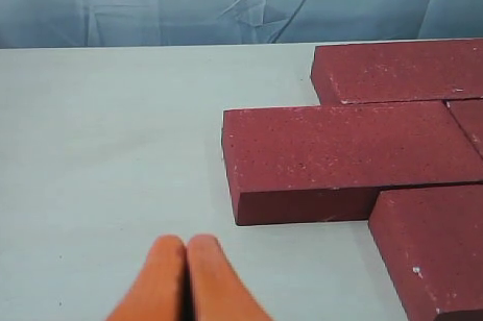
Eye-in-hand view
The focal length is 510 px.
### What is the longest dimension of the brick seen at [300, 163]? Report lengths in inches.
9.5

